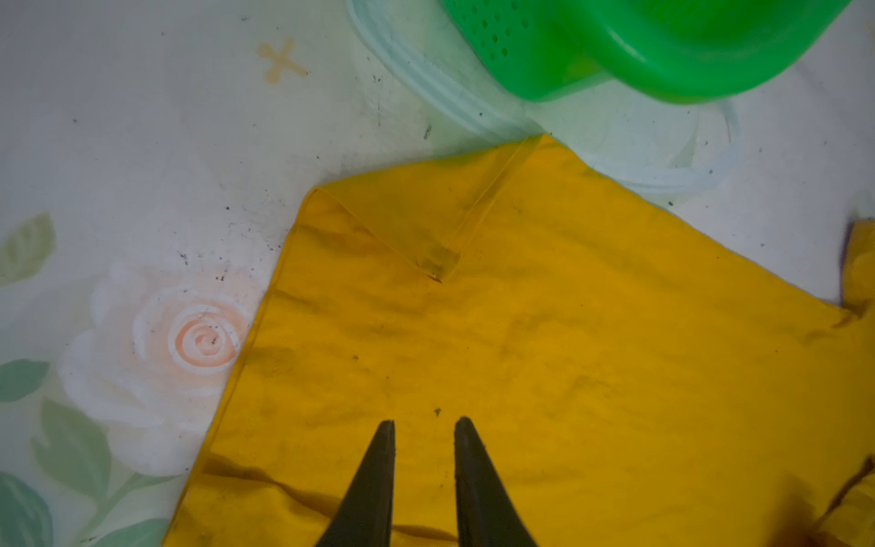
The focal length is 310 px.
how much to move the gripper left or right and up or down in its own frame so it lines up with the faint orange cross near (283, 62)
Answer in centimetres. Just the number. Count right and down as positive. -6.9, -10.3
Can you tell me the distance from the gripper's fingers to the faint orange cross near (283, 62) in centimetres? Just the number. 17.0
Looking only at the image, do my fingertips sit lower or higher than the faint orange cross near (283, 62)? lower
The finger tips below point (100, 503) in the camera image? no
